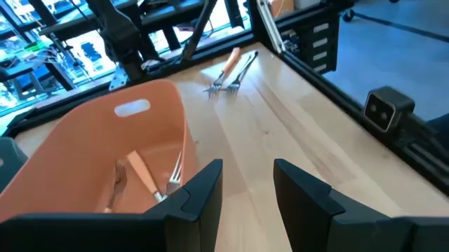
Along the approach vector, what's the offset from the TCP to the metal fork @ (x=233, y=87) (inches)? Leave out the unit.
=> 15.8
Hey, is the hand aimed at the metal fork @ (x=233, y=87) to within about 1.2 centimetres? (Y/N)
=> N
